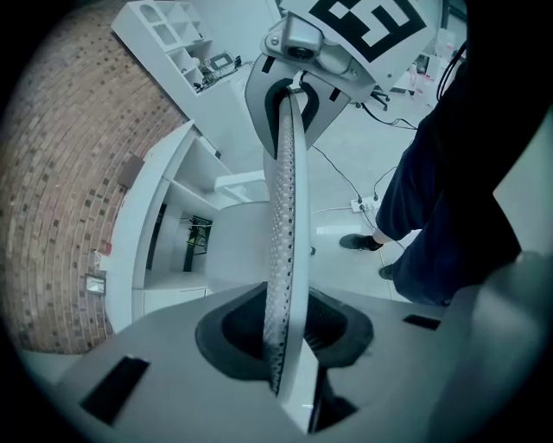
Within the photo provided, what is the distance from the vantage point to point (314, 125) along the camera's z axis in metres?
0.12

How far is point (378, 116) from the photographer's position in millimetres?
1046

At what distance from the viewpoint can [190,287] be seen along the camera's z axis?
586 mm

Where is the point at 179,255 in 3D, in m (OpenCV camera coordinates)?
(-0.862, 0.318, 0.952)

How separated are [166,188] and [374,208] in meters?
1.21

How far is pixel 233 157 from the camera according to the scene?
137.2cm

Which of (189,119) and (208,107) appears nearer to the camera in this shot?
(208,107)

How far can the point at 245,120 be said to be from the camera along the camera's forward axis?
1043 millimetres

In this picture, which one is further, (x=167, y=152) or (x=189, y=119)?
(x=189, y=119)

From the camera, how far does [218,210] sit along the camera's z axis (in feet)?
2.72

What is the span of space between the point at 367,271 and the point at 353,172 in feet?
2.41

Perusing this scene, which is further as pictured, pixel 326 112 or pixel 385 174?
pixel 385 174

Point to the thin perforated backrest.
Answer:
(282, 215)

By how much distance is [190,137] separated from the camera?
54.7cm

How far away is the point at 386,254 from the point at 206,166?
1378mm

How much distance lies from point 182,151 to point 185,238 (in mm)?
803

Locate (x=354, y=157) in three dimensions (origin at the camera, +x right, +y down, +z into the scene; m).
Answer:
(0.651, -0.532, 0.963)

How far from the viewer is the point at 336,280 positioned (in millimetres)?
730
